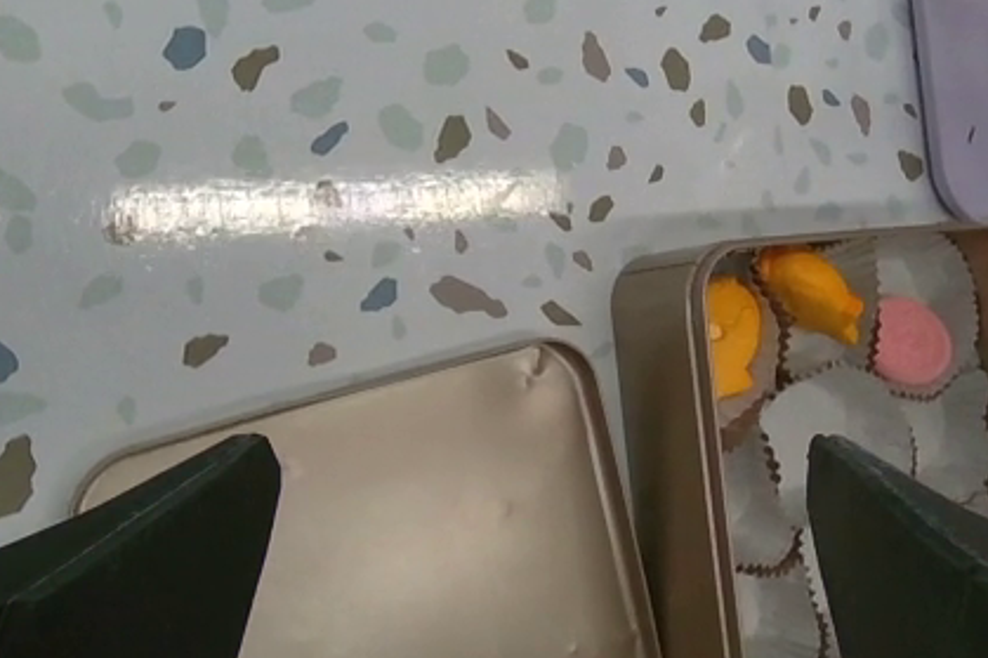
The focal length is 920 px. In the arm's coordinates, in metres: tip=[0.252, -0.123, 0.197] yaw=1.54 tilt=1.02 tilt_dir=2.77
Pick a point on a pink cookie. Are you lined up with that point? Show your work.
Pink cookie: pixel (916, 352)
Where the gripper would land, going straight down: (296, 417)
Error right in the picture ≈ 0.276 m
Error up in the picture ≈ 0.027 m
Picture right, in the arm's axes = (cos(yaw), sin(yaw)) = (cos(1.54), sin(1.54)) = (0.031, 1.000)
Picture up, in the arm's axes = (-sin(yaw), cos(yaw)) = (-1.000, 0.031)
Move = error right · picture right + error up · picture up = 0.276 · (0.031, 1.000) + 0.027 · (-1.000, 0.031) = (-0.018, 0.277) m
Goal = tip + move = (0.252, -0.123) + (-0.018, 0.277) = (0.234, 0.154) m
Distance to move = √((-0.018)² + 0.277²) = 0.278 m
Lined up (within 0.02 m)? 0.278 ≥ 0.02, so no
